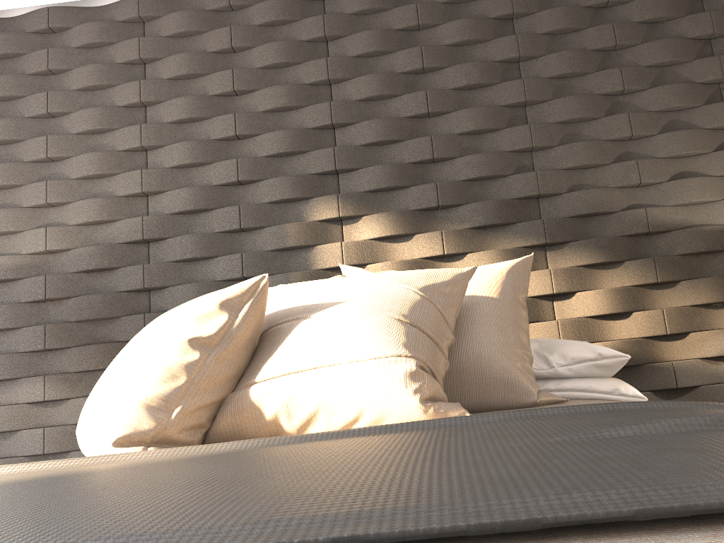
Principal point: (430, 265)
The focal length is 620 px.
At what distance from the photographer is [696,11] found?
103 inches

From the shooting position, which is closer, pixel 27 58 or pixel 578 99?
pixel 578 99

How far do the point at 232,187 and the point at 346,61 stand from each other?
71 cm

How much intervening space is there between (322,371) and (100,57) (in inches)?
84.6

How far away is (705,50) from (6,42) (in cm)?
297

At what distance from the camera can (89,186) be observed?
2591 mm

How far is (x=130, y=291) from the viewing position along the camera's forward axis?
250cm

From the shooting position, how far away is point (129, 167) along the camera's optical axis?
8.51 feet

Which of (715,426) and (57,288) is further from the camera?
(57,288)

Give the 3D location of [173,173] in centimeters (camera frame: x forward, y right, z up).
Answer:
(257, -106, 38)

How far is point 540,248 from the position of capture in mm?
2461

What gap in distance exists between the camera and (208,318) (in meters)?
1.37

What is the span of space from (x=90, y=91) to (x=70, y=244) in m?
0.68

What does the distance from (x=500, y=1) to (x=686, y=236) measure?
1238 mm

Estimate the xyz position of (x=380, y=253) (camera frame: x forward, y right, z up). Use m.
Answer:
(2.48, -0.20, 0.05)

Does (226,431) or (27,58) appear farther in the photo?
(27,58)

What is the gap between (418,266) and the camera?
2445mm

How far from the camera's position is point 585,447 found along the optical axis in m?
0.65

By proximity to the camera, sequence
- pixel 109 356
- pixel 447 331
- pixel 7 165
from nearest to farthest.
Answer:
1. pixel 447 331
2. pixel 109 356
3. pixel 7 165

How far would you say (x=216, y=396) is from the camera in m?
1.34

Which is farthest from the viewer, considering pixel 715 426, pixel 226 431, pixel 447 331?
pixel 447 331

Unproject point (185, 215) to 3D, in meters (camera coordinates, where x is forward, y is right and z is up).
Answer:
(2.55, -1.00, 0.20)

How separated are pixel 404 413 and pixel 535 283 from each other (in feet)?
4.04
